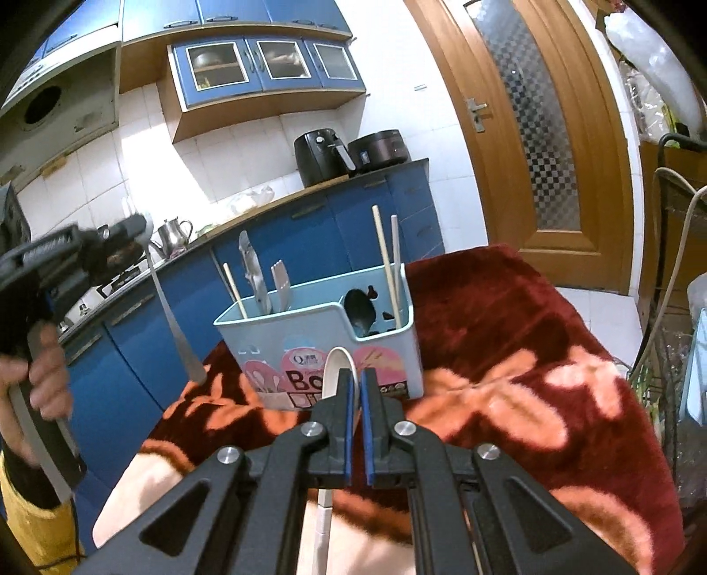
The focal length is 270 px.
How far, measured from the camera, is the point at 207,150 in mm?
1008

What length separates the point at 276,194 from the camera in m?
1.320

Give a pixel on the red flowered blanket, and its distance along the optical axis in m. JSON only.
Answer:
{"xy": [508, 354], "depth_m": 0.246}

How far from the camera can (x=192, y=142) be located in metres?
0.948

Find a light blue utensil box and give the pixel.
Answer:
(327, 350)

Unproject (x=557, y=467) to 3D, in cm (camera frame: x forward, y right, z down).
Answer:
(11.9, 13.7, 10.8)

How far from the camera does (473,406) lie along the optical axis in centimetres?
19.8

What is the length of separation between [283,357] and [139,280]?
581mm

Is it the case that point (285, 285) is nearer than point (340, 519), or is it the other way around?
point (340, 519)

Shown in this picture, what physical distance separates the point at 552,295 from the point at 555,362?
10.7cm

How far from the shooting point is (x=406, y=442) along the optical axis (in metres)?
0.071

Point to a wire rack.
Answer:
(660, 221)

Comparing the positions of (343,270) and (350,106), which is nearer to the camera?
(343,270)

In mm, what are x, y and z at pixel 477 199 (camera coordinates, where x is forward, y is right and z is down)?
(1288, 674, -588)

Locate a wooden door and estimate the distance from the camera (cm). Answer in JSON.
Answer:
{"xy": [544, 133], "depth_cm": 83.1}

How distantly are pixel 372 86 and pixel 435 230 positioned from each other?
38.98 inches

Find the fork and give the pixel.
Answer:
[175, 323]

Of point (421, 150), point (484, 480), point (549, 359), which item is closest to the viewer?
point (484, 480)

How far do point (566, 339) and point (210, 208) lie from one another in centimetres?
134.5

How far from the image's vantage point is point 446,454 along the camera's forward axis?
0.065 m

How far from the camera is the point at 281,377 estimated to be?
252 mm

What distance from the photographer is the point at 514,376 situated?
8.56 inches
